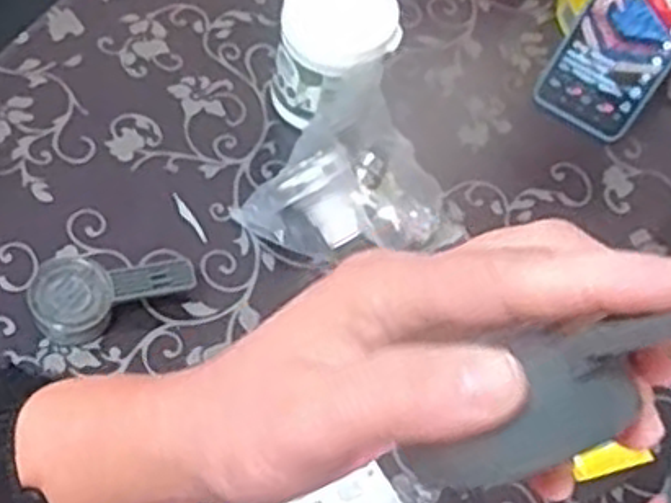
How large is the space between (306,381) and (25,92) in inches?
23.91

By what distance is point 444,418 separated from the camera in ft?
0.690

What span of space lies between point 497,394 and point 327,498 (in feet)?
1.477

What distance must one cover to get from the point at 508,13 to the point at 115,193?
0.397 m

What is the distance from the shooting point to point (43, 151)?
0.738 m

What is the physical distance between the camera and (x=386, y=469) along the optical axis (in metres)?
0.657

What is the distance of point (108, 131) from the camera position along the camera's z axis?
0.754 meters

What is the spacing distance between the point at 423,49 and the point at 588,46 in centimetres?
13.2

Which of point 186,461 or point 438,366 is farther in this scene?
point 186,461

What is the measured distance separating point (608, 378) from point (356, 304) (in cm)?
6.0

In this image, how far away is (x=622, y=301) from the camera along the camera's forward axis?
0.210 meters

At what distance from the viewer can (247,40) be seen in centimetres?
83.3

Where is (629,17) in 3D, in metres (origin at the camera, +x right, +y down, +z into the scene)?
(0.218, -0.174, 0.793)

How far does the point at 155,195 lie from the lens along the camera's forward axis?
2.415ft

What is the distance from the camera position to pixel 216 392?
25.3 centimetres

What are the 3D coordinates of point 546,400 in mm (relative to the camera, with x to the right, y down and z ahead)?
(46, 34, 218)

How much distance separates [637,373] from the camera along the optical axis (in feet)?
0.801

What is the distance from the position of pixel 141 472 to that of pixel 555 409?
114 millimetres

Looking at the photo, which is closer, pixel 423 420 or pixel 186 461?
pixel 423 420

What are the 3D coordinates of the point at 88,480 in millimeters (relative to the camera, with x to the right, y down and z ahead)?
(-72, 67, 266)
